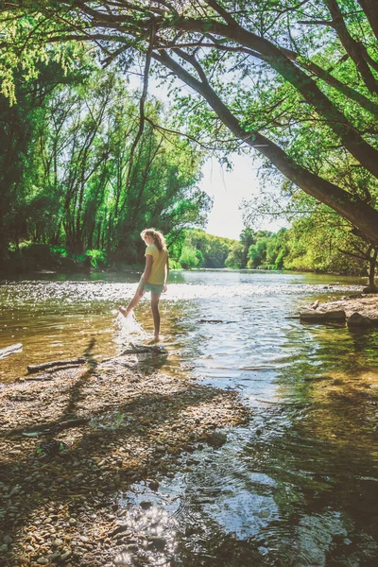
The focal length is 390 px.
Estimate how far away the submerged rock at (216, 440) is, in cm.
413.7
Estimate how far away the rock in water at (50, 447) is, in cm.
374.4
